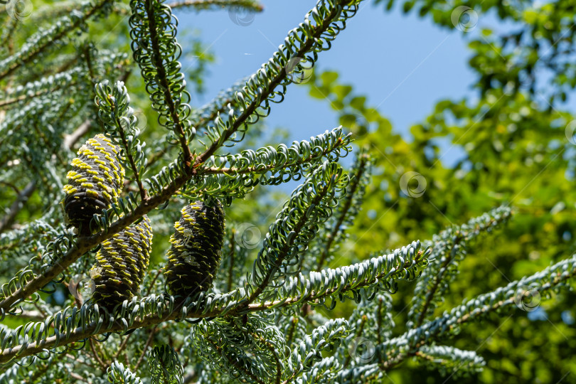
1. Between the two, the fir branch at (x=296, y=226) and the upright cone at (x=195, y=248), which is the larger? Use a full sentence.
In reality, between the fir branch at (x=296, y=226) and the upright cone at (x=195, y=248), the bigger object is the fir branch.
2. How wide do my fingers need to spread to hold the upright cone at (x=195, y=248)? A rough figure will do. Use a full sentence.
Side to side, the width of the upright cone at (x=195, y=248) is about 3 cm.
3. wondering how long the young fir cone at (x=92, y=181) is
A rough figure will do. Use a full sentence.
Lengthwise, the young fir cone at (x=92, y=181) comes in at around 5 cm.
